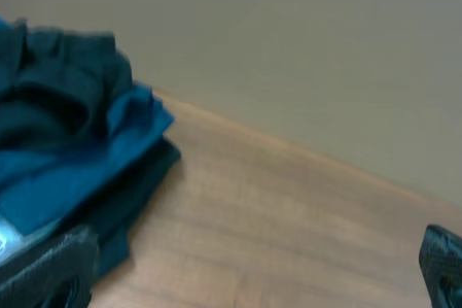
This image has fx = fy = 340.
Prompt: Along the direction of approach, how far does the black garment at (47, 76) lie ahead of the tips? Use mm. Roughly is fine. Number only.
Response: 215

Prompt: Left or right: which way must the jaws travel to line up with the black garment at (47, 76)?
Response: left

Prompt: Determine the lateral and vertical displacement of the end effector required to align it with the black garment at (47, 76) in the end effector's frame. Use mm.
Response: left 193, down 22

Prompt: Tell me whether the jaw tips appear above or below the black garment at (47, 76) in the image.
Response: below

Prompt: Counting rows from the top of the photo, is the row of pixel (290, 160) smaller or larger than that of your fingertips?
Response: smaller

